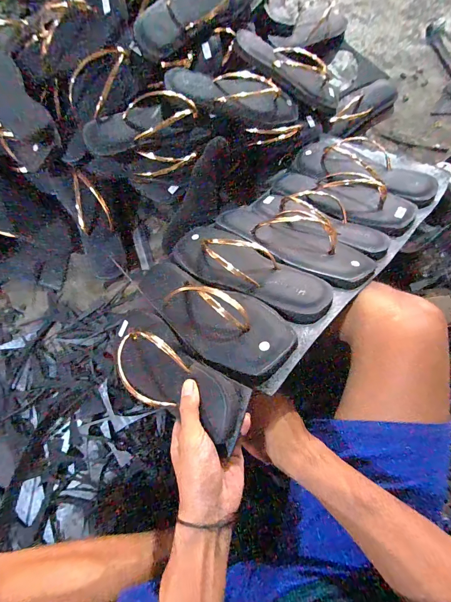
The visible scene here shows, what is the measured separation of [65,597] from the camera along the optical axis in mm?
339

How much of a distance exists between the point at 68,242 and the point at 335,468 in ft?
1.886

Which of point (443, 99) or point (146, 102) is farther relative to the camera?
point (443, 99)

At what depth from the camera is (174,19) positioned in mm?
512

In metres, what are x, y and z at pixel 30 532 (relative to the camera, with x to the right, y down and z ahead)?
(-0.302, 0.359, 0.478)

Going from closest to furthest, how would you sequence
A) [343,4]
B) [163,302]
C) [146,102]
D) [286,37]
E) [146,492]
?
[163,302] < [146,492] < [146,102] < [286,37] < [343,4]

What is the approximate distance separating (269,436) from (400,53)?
0.916 m

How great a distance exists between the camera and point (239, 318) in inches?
14.25

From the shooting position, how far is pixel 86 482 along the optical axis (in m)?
0.514

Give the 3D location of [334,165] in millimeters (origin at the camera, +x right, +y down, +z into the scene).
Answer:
(210, -261, 593)

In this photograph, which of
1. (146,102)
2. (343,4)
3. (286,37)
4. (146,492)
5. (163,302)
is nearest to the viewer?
(163,302)

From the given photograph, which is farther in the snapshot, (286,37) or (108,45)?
(286,37)

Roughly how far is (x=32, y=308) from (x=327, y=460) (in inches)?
22.36

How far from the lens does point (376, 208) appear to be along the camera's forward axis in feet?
1.715

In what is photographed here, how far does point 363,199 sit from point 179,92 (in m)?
0.376

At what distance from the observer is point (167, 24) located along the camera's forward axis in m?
0.511

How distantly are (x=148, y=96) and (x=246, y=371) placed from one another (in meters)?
0.508

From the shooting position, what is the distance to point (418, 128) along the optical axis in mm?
696

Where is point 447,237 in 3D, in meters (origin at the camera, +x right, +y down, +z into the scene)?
(0.430, -0.123, 0.597)

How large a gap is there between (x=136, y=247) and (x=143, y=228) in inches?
1.56

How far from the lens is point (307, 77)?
24.74 inches

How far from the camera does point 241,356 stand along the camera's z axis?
36.2cm

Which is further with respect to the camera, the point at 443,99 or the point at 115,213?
the point at 443,99
